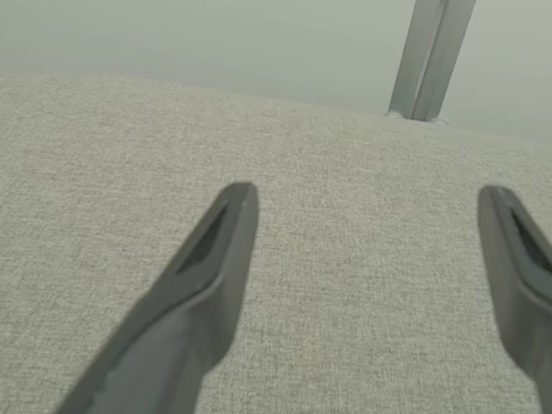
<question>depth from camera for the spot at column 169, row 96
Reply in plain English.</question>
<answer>Along the camera's viewing axis, the spot at column 169, row 96 is 17.2 inches out.</answer>
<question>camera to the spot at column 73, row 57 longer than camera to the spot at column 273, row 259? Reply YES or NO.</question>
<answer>YES.</answer>
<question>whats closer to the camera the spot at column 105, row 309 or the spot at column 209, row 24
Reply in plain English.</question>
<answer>The spot at column 105, row 309 and the spot at column 209, row 24 differ in depth, and the closer of them is the spot at column 105, row 309.</answer>
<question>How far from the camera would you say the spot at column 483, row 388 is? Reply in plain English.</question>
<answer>Along the camera's viewing axis, the spot at column 483, row 388 is 9.1 inches out.</answer>
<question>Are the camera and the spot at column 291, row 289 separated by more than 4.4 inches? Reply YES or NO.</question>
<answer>YES.</answer>
